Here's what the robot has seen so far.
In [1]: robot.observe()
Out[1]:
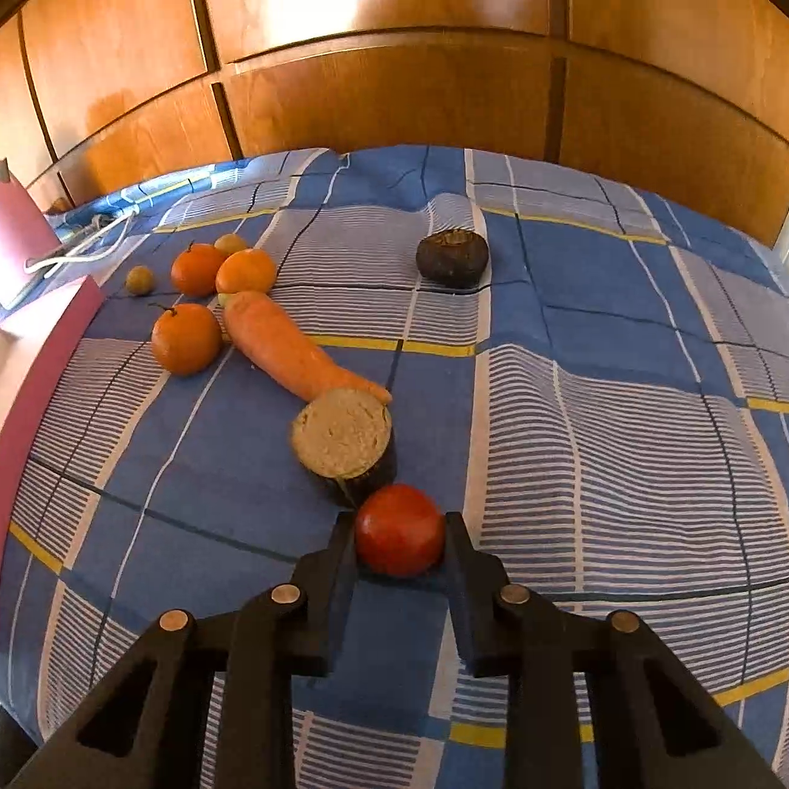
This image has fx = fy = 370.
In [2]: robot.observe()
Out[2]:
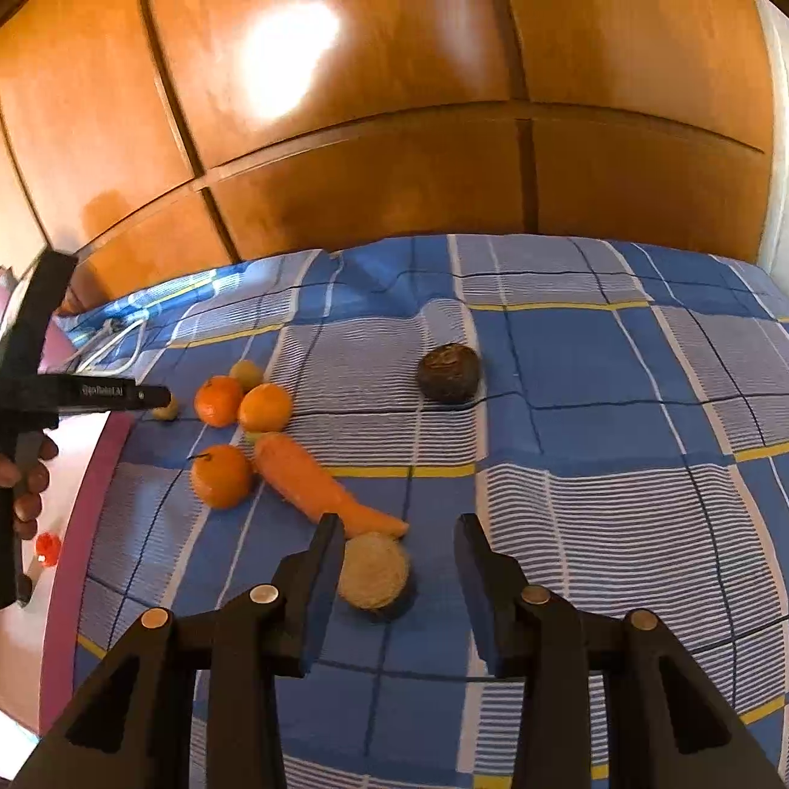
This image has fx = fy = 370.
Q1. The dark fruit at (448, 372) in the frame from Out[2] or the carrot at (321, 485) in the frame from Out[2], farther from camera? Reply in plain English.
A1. The dark fruit, I'd say.

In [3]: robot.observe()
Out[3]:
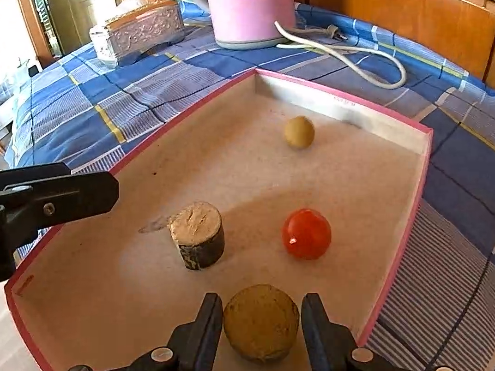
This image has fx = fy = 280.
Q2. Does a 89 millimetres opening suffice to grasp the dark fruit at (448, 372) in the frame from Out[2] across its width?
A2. yes

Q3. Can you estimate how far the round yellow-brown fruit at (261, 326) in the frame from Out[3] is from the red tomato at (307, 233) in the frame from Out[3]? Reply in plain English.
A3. Roughly 58 millimetres.

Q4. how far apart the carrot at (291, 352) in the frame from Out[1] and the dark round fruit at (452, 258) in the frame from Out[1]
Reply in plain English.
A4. That's roughly 104 millimetres.

